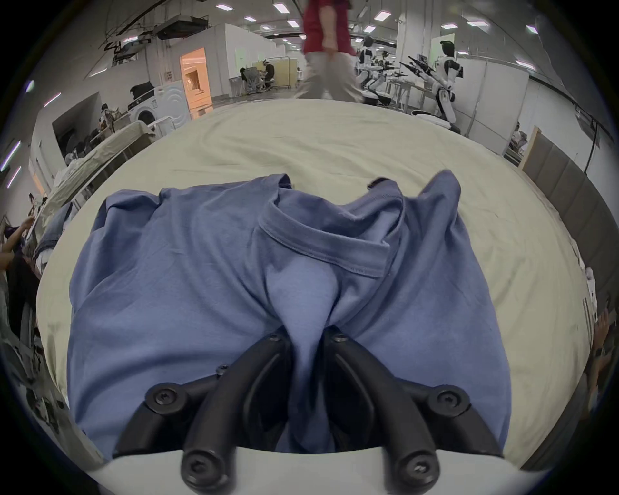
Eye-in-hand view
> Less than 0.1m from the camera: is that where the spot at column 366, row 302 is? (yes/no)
no
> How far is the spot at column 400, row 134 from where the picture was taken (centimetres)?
around 35.6cm
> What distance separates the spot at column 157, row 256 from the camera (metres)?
around 0.163m
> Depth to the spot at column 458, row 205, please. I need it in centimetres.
around 18.3cm
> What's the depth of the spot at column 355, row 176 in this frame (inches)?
around 7.9in
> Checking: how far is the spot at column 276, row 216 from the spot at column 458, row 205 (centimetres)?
around 22.6cm
